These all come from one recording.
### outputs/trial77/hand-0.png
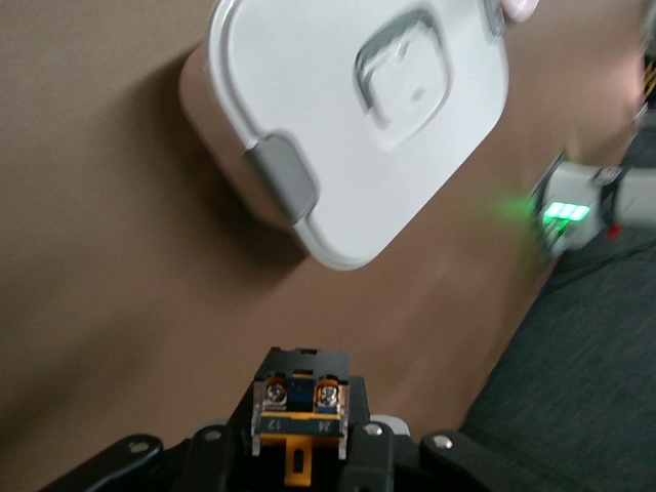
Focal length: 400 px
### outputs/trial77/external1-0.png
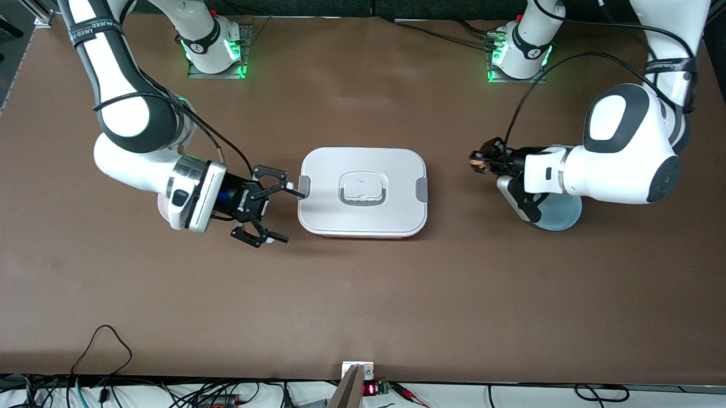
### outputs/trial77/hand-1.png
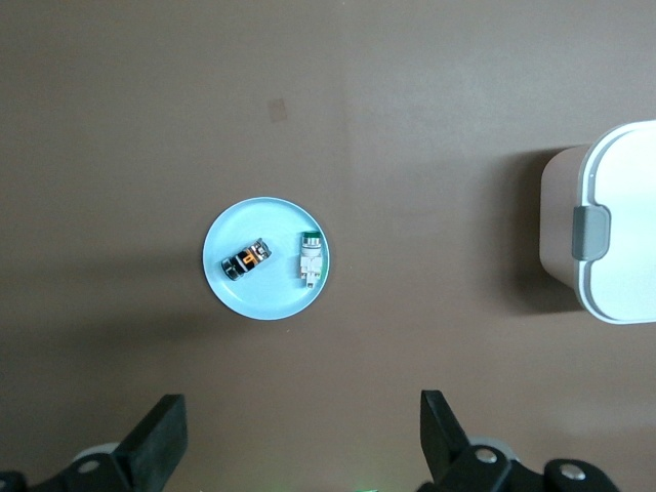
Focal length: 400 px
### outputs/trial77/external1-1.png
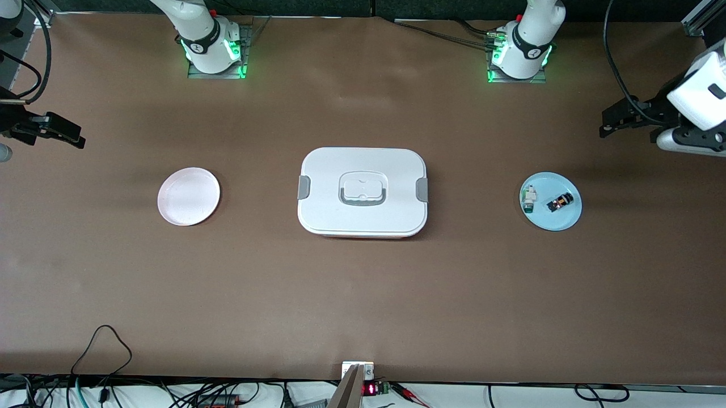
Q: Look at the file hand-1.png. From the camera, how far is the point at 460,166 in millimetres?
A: 585
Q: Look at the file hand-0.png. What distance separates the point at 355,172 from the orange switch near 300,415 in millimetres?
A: 247
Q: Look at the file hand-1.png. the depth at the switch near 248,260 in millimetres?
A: 564
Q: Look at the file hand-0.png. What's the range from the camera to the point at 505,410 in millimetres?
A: 838
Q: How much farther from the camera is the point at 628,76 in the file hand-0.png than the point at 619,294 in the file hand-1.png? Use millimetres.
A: 711
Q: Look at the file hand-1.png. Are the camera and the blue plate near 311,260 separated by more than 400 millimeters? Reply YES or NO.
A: YES
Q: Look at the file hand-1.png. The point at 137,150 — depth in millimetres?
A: 564
